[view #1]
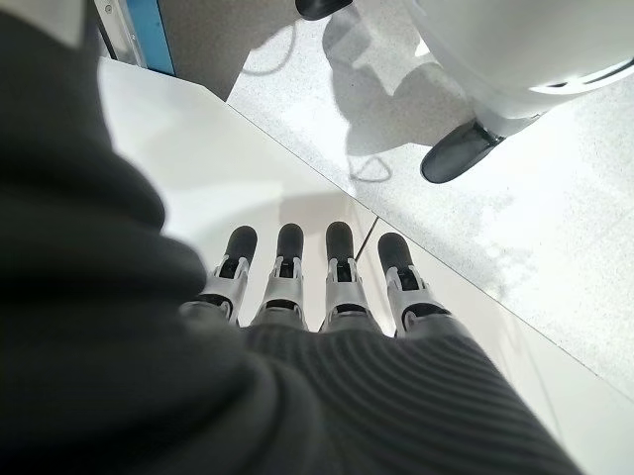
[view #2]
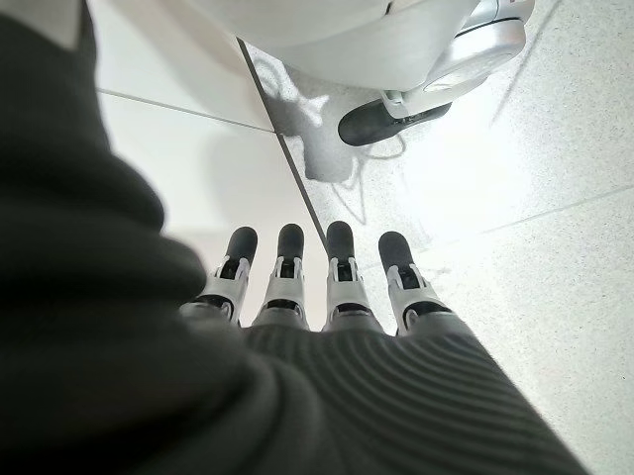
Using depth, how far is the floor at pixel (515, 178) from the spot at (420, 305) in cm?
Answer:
52.1 cm
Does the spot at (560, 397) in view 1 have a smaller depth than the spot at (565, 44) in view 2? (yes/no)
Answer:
Yes
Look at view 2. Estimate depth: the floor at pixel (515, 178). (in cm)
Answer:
48.0 cm
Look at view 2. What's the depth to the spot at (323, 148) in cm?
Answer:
55.9 cm
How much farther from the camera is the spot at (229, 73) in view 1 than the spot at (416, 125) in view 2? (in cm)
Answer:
8.2 cm
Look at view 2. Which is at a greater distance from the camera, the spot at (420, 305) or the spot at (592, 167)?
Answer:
The spot at (592, 167)
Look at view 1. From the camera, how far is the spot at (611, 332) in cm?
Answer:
47.0 cm
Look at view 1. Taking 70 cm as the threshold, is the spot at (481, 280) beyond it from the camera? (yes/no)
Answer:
No
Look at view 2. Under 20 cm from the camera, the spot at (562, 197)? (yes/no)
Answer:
No
